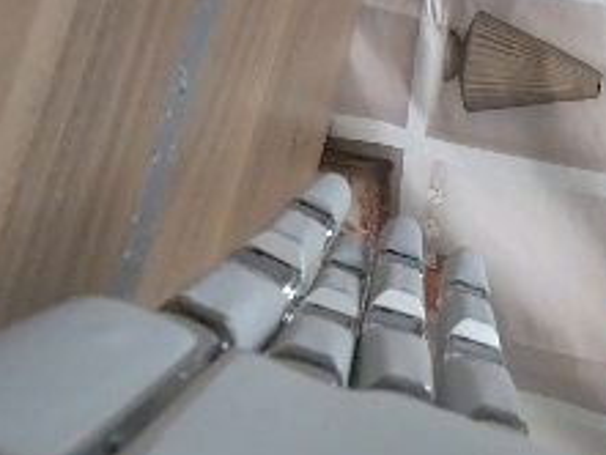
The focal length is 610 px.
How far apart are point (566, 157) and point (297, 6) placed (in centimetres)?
25.5

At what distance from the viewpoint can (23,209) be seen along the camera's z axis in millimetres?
193

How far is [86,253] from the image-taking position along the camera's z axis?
0.228 metres

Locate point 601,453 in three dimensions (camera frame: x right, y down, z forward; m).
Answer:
(0.243, 0.174, 0.452)

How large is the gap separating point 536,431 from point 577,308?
0.333ft

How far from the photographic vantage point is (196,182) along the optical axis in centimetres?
29.4

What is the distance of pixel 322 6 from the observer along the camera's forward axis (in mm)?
410

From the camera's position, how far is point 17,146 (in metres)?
0.185

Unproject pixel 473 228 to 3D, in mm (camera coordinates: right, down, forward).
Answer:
(142, 1, 491)

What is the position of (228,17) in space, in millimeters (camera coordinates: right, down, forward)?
(-27, -83, 284)

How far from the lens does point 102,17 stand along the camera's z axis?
204 millimetres

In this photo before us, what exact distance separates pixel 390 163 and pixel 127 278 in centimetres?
29.2

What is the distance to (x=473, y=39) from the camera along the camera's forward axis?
0.498 meters

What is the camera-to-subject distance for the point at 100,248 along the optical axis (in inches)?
9.23

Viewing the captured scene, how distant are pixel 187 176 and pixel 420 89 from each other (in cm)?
27.9

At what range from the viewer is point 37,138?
0.192m

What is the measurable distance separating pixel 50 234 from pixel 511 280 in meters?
0.365
